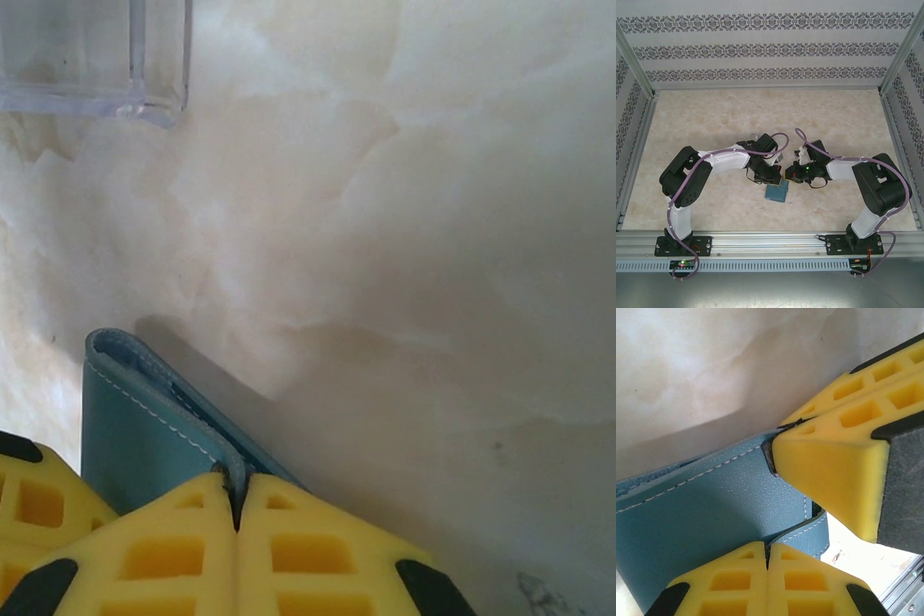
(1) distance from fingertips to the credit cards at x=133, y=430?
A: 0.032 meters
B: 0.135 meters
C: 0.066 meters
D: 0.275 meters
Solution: A
